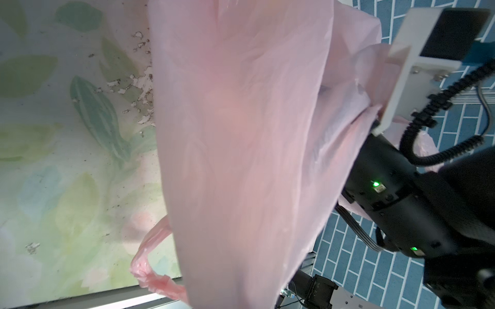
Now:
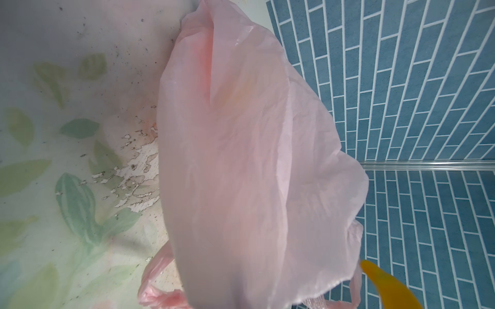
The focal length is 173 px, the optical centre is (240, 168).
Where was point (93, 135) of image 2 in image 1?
[98, 28]
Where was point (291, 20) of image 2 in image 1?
out of view
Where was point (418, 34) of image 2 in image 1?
out of view
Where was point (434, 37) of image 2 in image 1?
out of view
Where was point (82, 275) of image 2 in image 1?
[118, 187]
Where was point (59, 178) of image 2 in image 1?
[72, 81]
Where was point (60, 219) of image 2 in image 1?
[85, 130]
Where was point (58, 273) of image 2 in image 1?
[95, 183]
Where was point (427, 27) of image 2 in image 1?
out of view
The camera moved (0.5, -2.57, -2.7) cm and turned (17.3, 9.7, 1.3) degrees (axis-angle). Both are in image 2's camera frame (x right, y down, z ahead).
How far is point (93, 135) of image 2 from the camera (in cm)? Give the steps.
Same point in image 1: (98, 28)
Lens distortion: small, but non-square pixels can throw off triangulation
Depth ≈ 15.8 cm
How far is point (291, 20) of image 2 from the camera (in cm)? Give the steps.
Same point in image 1: out of view, so can't triangulate
Depth ≈ 49.6 cm
